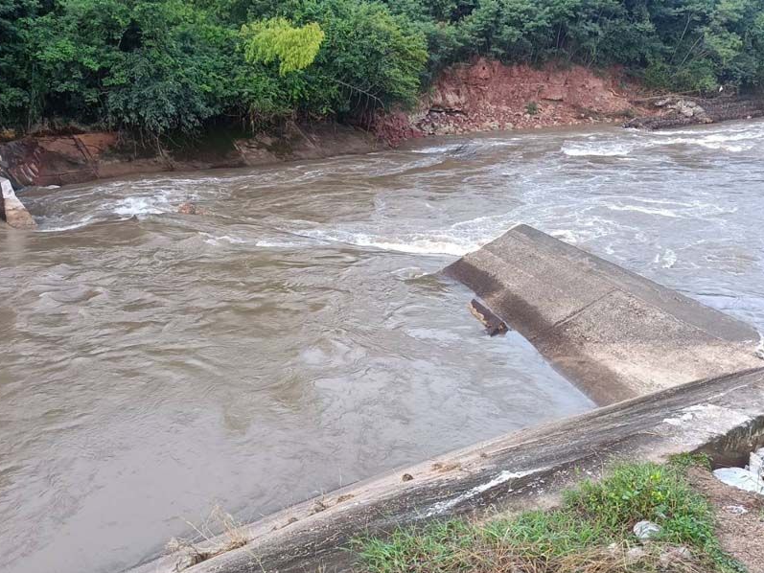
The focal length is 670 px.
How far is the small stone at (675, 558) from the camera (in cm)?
298.6
